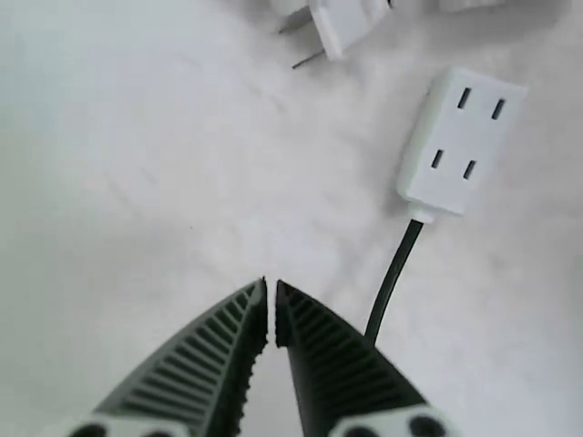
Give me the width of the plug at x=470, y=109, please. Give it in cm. 3.3 cm or so.
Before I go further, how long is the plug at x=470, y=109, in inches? Somewhere around 2.4 in.
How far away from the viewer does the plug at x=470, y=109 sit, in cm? The plug at x=470, y=109 sits about 15.3 cm away.
